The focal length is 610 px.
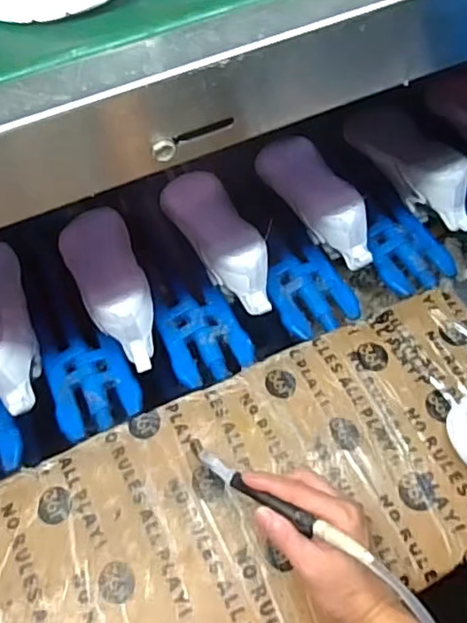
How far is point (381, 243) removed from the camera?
794 mm

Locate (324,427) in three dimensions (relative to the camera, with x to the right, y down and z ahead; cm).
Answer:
(9.1, 11.5, 63.3)

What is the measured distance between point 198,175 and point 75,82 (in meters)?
0.46

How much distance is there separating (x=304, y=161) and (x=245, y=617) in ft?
1.71

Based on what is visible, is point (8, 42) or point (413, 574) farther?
point (413, 574)

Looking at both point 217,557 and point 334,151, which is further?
point 334,151

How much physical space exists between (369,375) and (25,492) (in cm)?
36.9

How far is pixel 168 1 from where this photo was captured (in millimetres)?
378

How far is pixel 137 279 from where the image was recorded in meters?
0.67

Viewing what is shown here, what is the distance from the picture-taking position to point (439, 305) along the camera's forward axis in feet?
2.31

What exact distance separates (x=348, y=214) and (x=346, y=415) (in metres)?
0.22

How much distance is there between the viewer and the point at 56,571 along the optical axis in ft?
1.86

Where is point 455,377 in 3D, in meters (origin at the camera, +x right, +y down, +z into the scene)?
(0.231, 0.066, 0.657)

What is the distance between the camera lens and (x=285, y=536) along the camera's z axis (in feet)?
1.70

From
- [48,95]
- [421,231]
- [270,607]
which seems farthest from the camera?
[421,231]

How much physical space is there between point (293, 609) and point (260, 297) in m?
0.30

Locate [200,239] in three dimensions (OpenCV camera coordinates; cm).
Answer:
(-3.9, -8.6, 70.3)

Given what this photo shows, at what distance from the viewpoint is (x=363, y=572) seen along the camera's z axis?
505mm

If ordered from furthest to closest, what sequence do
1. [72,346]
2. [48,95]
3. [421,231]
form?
1. [421,231]
2. [72,346]
3. [48,95]

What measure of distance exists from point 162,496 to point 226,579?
0.09 metres

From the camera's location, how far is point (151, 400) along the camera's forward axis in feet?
2.26

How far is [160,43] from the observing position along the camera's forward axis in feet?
1.17

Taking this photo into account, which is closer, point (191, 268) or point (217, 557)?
point (217, 557)
